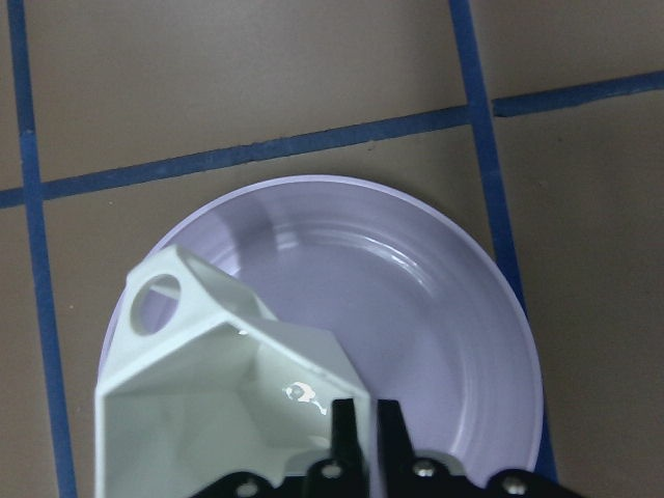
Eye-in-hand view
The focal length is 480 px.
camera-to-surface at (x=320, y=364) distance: 0.160m.
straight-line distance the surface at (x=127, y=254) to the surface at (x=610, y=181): 0.247m.
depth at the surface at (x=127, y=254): 0.253m.
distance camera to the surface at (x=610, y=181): 0.233m.
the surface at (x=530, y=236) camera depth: 0.235m.
